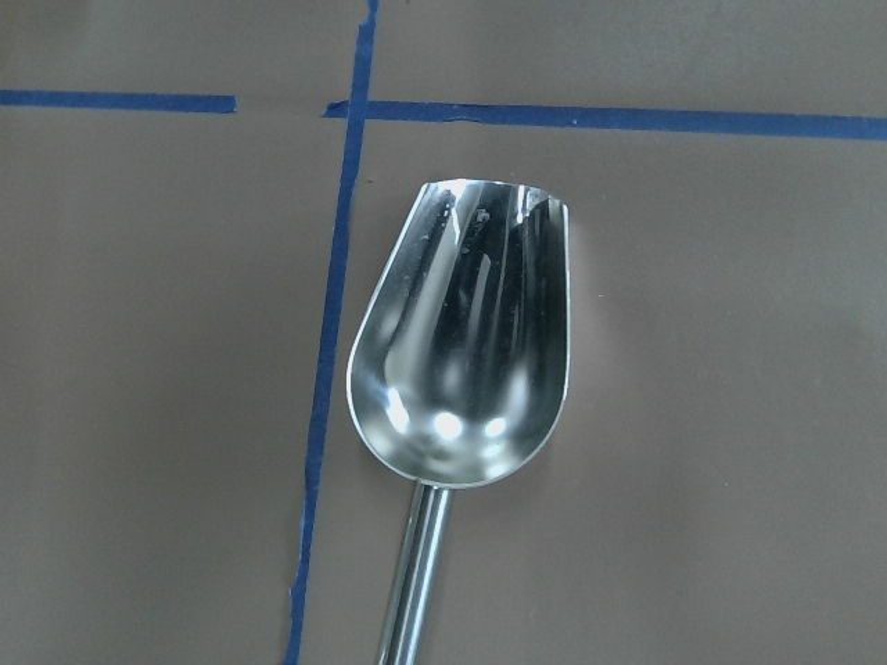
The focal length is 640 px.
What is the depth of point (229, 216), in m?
0.357
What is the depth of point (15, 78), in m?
0.392
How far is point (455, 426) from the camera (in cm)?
30.1
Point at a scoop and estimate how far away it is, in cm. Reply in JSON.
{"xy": [460, 359], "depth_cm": 30.6}
